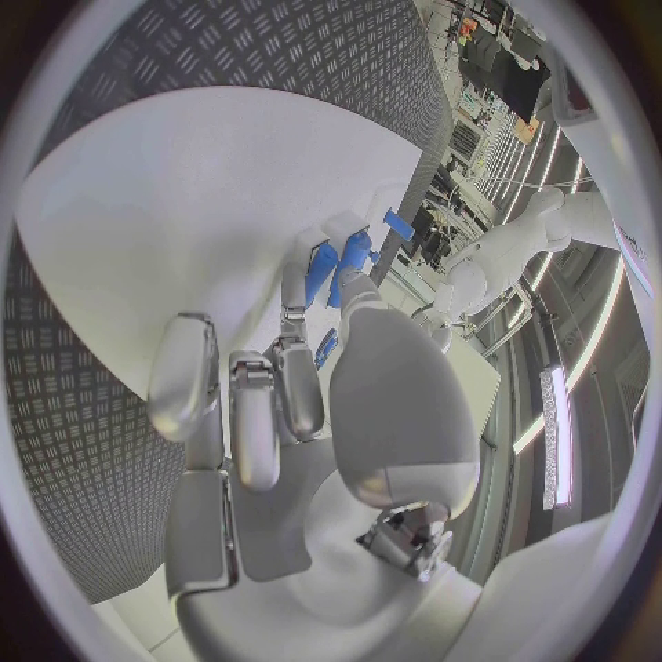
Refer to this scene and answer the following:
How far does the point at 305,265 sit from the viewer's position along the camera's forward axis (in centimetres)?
11.8

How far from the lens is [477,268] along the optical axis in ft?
0.970

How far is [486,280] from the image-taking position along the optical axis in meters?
0.287

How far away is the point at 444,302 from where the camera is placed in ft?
1.083
